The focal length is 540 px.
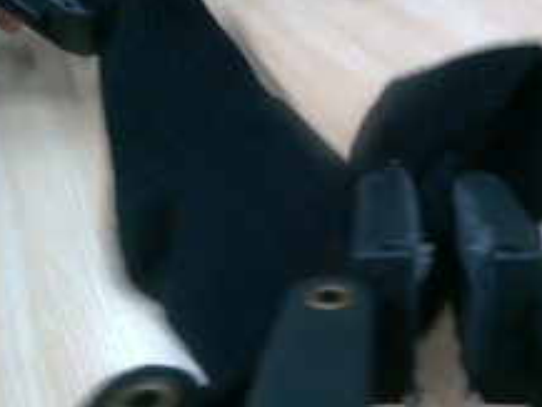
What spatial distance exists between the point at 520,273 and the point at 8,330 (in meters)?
0.188

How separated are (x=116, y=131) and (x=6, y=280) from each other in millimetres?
71

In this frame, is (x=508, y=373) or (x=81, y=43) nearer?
(x=508, y=373)

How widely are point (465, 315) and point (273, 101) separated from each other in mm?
133

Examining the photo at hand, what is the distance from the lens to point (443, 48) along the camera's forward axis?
0.213 m

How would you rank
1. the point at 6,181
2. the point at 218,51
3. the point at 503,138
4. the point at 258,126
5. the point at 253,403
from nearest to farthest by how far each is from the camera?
the point at 253,403
the point at 503,138
the point at 258,126
the point at 218,51
the point at 6,181

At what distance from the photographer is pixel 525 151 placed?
0.306 ft

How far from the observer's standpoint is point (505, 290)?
0.070 meters

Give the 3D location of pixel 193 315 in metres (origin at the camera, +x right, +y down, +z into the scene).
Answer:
(-0.020, 0.031, 0.155)

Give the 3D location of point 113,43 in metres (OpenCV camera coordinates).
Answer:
(-0.060, -0.063, 0.226)

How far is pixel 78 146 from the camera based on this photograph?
0.261m

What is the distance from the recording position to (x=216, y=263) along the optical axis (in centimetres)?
15.8

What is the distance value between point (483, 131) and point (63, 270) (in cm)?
17.1

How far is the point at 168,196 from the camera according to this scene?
183 millimetres

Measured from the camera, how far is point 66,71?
308 millimetres

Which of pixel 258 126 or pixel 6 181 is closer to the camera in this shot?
pixel 258 126

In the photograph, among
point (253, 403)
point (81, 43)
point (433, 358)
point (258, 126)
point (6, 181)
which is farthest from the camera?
point (6, 181)

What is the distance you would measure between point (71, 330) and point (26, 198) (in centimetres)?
8.0

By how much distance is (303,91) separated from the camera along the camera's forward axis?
0.750ft

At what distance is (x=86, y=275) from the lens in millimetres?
210

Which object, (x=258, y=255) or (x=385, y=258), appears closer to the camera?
(x=385, y=258)

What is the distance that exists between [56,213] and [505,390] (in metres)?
0.203

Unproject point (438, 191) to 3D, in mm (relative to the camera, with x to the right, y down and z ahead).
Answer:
(30, -2, 93)
